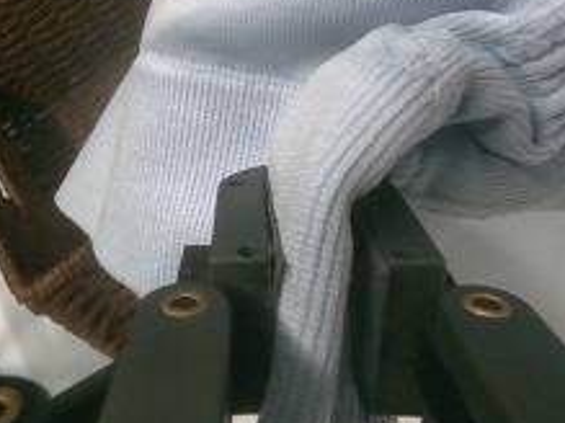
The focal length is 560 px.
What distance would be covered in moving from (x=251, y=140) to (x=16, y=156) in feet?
1.128

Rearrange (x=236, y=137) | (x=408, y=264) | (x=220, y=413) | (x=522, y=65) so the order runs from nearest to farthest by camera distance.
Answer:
(x=220, y=413), (x=408, y=264), (x=522, y=65), (x=236, y=137)

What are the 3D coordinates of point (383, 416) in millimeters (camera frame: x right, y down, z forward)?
(16, 33, 93)

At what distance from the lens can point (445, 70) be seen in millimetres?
90

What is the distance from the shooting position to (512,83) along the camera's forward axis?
0.322ft

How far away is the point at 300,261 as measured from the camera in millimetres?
83

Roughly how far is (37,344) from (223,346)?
0.323 metres

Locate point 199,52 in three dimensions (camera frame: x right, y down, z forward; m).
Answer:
(-0.018, -0.035, 0.120)

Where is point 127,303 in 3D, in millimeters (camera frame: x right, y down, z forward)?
(-70, 41, 249)

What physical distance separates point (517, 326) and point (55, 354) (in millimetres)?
324

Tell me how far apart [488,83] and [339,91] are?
2.6cm

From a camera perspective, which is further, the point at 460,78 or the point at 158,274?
the point at 158,274

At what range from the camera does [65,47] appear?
1.379 feet

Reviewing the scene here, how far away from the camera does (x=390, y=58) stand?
91 millimetres

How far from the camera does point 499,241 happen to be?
299 mm

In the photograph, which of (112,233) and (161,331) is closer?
(161,331)

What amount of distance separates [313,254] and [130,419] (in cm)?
3.8

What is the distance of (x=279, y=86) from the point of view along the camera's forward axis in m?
0.118

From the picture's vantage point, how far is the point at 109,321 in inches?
9.78

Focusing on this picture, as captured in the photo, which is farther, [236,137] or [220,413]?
[236,137]

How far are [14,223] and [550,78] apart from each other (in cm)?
23.8

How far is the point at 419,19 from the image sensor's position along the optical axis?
0.105m

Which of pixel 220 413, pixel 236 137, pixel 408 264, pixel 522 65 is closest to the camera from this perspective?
pixel 220 413
